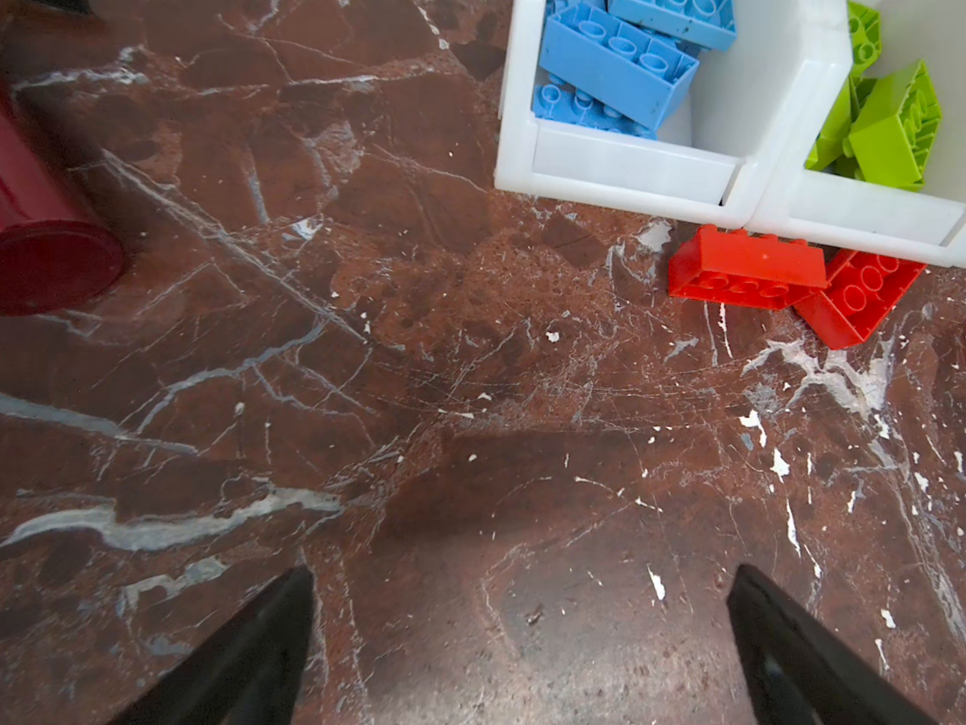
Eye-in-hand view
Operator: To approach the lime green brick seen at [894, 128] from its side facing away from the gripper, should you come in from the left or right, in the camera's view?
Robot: right
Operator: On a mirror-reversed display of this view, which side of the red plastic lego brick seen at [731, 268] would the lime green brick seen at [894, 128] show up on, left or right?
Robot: left
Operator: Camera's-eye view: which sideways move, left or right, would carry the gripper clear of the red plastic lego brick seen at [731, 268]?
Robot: left
